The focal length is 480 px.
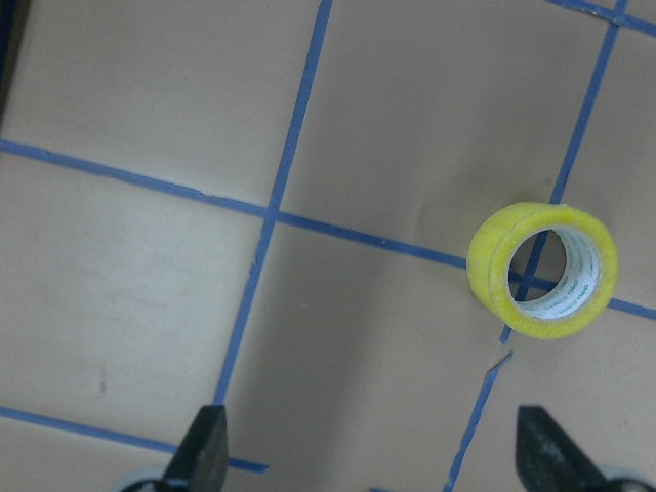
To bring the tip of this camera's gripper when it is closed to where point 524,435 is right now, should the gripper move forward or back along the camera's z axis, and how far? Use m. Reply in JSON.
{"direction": "back", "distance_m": 0.021}

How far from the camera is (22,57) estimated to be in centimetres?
38.1

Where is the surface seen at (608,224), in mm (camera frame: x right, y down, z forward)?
(257, -21, 440)

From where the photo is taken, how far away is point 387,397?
451 millimetres

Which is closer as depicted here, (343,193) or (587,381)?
(343,193)

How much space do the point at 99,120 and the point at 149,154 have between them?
4.7cm

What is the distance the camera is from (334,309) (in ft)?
1.421

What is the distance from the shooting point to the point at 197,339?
0.429 metres

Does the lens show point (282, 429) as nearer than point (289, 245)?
No

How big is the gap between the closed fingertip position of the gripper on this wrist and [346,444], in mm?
325

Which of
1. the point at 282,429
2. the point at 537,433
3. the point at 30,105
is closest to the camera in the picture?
the point at 537,433

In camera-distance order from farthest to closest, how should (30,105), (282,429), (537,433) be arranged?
(282,429) > (30,105) > (537,433)

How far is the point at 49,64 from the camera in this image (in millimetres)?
383

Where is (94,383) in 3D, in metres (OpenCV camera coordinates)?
(-0.214, 0.123, 0.431)

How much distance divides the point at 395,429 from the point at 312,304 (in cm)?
14.9

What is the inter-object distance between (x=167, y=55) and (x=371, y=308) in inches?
10.88

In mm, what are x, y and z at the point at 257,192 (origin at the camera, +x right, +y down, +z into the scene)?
(-63, -48, 411)

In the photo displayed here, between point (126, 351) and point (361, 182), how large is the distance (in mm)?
258

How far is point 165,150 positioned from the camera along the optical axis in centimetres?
40.0

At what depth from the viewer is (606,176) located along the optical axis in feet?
1.412

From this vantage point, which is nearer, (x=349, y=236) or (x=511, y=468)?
(x=349, y=236)

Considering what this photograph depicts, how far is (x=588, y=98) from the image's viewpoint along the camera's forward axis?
1.365 ft

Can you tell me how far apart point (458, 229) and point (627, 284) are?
0.177 m

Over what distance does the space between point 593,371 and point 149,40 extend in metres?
0.504

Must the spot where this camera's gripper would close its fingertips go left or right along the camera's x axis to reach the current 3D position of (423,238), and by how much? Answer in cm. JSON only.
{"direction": "right", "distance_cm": 7.1}

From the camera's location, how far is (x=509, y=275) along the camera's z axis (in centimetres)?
44.0

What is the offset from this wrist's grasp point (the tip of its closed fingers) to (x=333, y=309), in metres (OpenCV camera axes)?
(-0.010, -0.002, 0.273)
